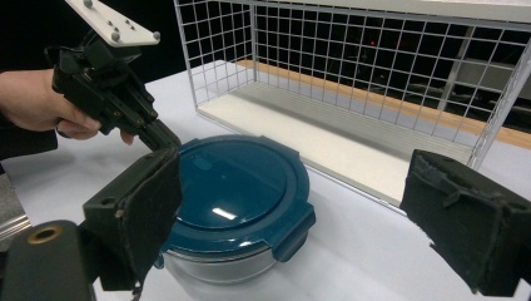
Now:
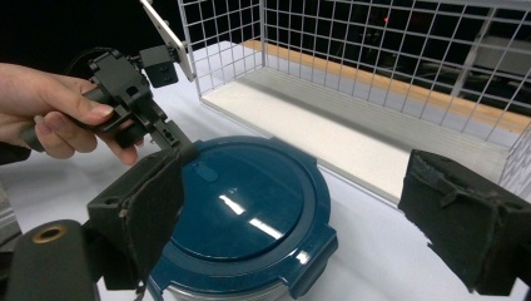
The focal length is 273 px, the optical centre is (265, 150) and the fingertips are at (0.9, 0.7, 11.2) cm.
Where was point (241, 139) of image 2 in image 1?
[233, 137]
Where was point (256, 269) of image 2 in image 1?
[243, 235]
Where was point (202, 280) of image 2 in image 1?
[196, 243]
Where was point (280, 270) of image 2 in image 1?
[264, 235]
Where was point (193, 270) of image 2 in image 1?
[188, 236]
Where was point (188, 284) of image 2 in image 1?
[185, 246]
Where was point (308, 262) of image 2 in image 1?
[289, 230]
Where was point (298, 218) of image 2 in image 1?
[282, 197]
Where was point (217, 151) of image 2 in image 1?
[211, 146]
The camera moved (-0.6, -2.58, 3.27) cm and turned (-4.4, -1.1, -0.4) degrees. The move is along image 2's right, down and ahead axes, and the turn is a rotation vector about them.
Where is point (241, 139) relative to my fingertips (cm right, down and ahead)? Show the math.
Match in image 1: (233, 137)
Lens distortion: small
Corrected for the turn = (233, 137) rotated by (4.4, 1.1, 0.4) degrees = (238, 116)
Disparity in y = 116 - 139 = -23 px
Pixels from centre = 116 - 150 = -34 px
Depth = (focal length × move down - pixels from centre × move ahead) / disparity = (273 × (-2.58) - (-34) × 3.27) / (-23) = (-704.34 - (-111.18)) / (-23) = -593.16 / (-23) = 25.8 cm
Right of the camera = (x - centre x) × depth / focal length = (241 - 265) × 25.8 / 273 = -2.3 cm
Down from the camera = (y - centre y) × depth / focal length = (139 - 150) × 25.8 / 273 = -1.0 cm
From the fingertips = (right, down, depth) - fingertips = (-2.3, -1.0, 25.8) - (0.9, 0.7, 11.2) = (-3.2, -1.7, 14.6) cm
Between the fingers? no
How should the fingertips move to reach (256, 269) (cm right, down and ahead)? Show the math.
Match in image 1: (243, 235)
Lens distortion: small
Corrected for the turn = (243, 235) rotated by (4.4, 1.1, 0.4) degrees = (248, 212)
Disparity in y = 212 - 269 = -57 px
Pixels from centre = 212 - 150 = 62 px
Depth = (focal length × move down - pixels from centre × move ahead) / disparity = (273 × (-2.58) - 62 × 3.27) / (-57) = (-704.34 - 202.74) / (-57) = -907.08 / (-57) = 15.9 cm
Right of the camera = (x - centre x) × depth / focal length = (256 - 265) × 15.9 / 273 = -0.5 cm
Down from the camera = (y - centre y) × depth / focal length = (269 - 150) × 15.9 / 273 = 6.9 cm
From the fingertips = (right, down, depth) - fingertips = (-0.5, 6.9, 15.9) - (0.9, 0.7, 11.2) = (-1.4, 6.2, 4.7) cm
Between the fingers? no
